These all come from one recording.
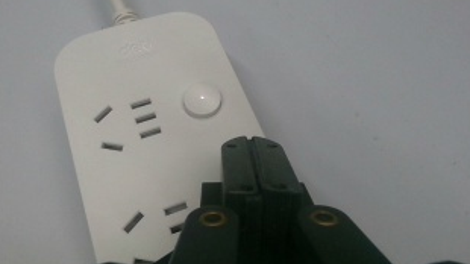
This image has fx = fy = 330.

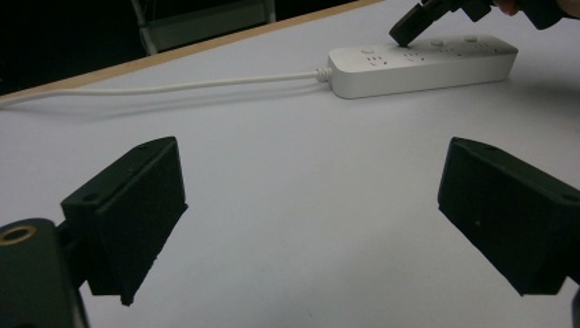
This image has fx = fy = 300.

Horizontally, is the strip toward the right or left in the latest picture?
right
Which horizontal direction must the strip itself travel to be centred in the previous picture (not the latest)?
right
